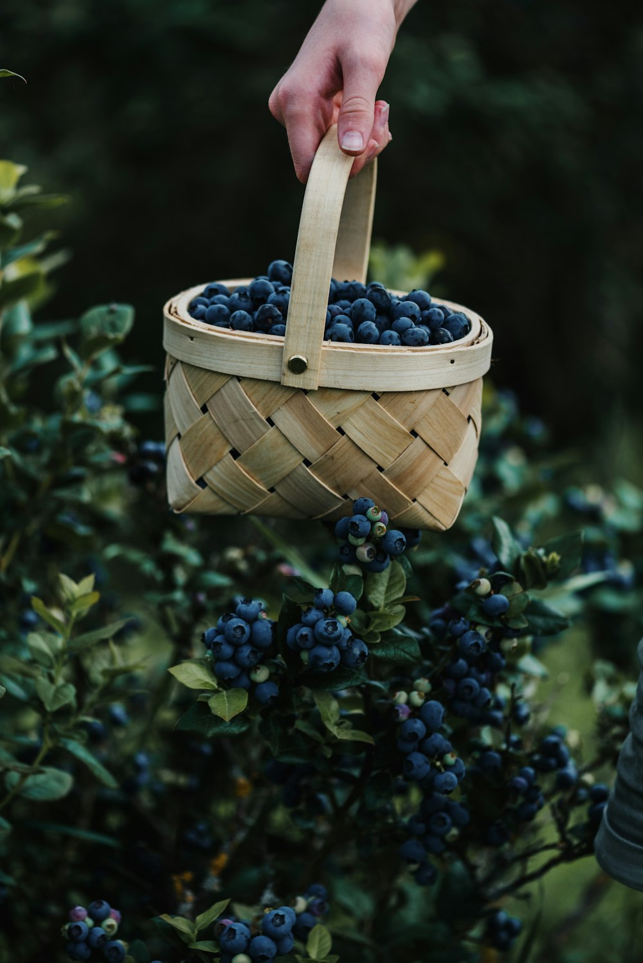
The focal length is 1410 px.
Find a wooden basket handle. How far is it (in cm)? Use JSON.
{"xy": [325, 253], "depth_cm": 85.0}
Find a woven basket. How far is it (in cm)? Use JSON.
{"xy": [319, 393], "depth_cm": 86.6}
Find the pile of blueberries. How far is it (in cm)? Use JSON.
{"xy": [341, 311], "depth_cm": 91.2}
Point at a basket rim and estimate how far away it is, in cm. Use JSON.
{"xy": [334, 353], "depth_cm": 85.3}
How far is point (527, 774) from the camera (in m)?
0.998
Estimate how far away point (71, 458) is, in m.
1.124
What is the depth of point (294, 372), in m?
0.852
